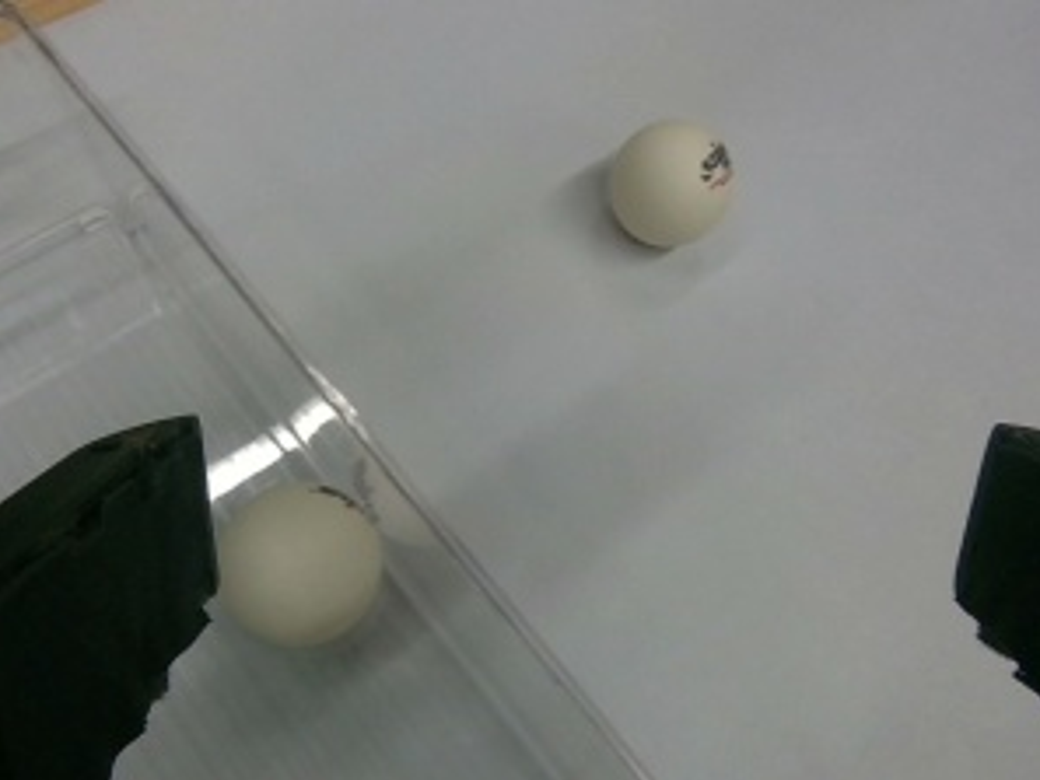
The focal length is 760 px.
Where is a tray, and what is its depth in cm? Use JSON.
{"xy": [15, 313], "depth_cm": 22.4}
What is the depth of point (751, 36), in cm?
30.1
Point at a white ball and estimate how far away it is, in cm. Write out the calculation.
Location: (670, 166)
Edge pixels: (670, 120), (670, 246)
Apparent span = 246 - 120 = 126 px
Physical span: about 3.8 cm
Distance = focal length * physical span / apparent span = 760 * 3.8 / 126 = 22.9 cm
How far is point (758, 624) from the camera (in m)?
0.222
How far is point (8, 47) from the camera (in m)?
0.255
